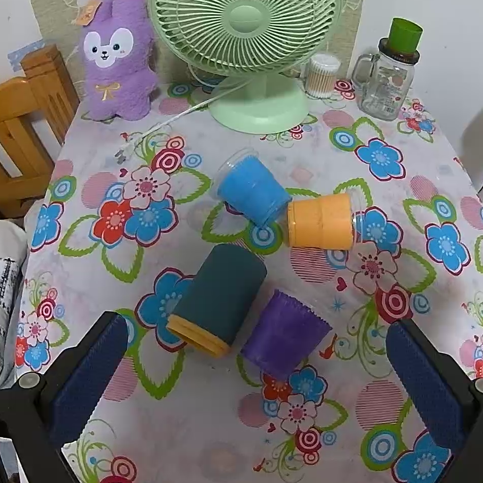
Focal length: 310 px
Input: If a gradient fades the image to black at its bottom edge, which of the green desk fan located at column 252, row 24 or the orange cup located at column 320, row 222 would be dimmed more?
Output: The orange cup.
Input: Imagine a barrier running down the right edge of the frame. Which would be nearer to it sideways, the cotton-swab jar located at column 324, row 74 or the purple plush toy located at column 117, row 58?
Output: The cotton-swab jar.
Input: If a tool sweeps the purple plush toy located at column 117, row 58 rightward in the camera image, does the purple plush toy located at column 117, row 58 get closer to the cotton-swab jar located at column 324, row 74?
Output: Yes.
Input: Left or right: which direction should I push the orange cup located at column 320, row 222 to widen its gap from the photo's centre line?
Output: Right.
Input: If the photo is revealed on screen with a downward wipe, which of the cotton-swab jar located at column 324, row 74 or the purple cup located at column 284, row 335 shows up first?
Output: The cotton-swab jar.
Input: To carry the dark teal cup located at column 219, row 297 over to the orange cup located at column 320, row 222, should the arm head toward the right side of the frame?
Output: Yes.
